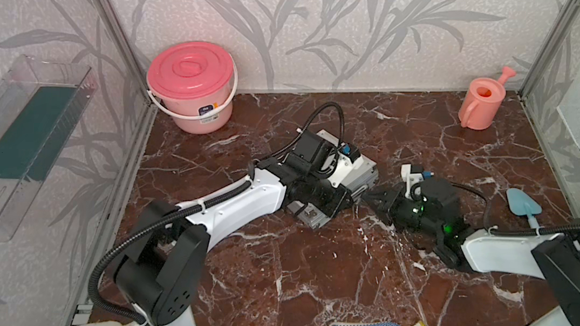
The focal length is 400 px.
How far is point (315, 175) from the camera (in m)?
0.782
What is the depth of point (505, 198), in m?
0.999
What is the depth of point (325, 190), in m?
0.790
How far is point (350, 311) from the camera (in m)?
0.829
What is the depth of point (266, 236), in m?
0.938
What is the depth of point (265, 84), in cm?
125.7
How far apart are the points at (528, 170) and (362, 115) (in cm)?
47.1
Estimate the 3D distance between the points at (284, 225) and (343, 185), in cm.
23.5
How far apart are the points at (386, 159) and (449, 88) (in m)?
0.374
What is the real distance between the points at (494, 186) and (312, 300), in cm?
54.3
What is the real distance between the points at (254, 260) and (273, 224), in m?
0.095
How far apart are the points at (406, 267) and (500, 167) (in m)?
0.397
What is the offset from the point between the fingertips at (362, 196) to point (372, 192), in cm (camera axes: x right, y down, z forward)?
2.0, -1.0, -1.9
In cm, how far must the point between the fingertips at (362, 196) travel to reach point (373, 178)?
6.8
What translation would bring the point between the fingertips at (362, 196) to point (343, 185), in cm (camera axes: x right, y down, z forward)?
-4.7, -3.5, -8.3
